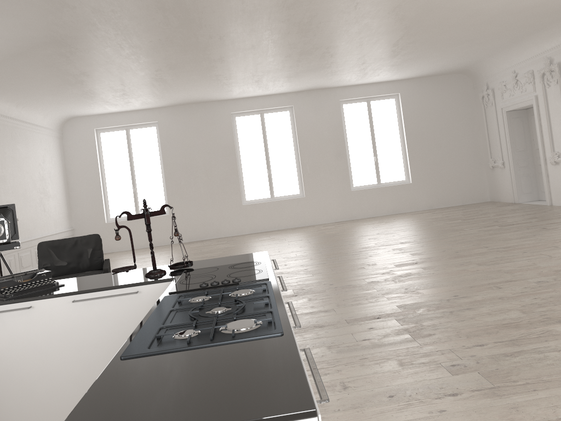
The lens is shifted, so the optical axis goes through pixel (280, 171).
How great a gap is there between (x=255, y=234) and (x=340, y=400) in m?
10.4

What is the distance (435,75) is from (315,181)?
463 centimetres

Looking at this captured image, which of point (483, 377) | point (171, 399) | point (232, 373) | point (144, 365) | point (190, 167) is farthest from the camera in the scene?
point (190, 167)

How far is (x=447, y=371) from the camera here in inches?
125

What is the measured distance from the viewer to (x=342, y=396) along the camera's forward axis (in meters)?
3.01

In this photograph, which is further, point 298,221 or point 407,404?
point 298,221

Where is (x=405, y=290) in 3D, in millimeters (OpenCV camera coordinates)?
(1369, 1308, 5321)

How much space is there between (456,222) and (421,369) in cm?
765

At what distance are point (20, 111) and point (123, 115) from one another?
305 cm

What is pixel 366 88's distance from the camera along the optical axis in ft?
45.8

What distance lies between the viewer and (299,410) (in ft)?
3.38

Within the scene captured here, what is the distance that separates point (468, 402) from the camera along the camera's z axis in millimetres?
2737

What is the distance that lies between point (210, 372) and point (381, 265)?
19.3ft

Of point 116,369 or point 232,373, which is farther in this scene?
point 116,369

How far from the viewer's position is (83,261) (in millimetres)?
6563

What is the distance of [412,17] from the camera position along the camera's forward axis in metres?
8.15

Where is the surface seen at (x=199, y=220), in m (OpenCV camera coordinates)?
(-2.26, 1.37, 13.54)

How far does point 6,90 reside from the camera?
950 cm

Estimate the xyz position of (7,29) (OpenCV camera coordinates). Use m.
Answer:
(-3.63, -1.88, 6.43)

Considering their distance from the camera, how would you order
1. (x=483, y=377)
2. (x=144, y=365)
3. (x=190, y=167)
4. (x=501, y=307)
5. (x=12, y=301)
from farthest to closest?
(x=190, y=167)
(x=501, y=307)
(x=483, y=377)
(x=12, y=301)
(x=144, y=365)

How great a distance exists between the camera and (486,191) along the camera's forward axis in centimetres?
1413

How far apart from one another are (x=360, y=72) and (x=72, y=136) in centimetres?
799

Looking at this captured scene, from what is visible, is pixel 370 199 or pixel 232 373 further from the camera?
pixel 370 199
